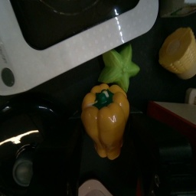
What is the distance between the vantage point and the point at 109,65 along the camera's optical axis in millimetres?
137

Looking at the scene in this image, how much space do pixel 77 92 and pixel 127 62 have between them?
6.6cm

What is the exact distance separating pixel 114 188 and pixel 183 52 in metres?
0.162

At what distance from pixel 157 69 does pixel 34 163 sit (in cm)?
16.5

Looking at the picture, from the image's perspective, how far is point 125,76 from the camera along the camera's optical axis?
0.135 metres

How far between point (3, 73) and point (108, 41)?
0.326 feet

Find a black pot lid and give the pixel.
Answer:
[23,154]

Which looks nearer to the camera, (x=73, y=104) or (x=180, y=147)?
(x=180, y=147)

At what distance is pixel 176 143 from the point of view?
0.236ft

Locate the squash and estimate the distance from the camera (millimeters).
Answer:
(106, 123), 104 millimeters

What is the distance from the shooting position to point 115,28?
0.400 feet

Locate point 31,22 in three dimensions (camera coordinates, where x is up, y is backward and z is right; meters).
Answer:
(0.058, -0.122, -0.070)

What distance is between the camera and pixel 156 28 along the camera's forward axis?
6.27 inches

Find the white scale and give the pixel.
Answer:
(69, 39)

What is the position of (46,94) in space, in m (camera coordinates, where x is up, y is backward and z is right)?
(0.003, -0.145, -0.062)

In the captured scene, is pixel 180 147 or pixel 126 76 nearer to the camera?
pixel 180 147

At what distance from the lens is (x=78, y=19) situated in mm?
130

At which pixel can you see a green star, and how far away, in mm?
(118,68), 132 mm

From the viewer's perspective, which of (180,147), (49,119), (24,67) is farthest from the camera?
(49,119)

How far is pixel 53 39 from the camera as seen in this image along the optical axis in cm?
12.8

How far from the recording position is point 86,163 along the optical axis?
0.542 ft

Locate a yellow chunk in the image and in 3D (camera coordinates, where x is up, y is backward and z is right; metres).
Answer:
(180, 53), at (0.037, -0.133, 0.091)
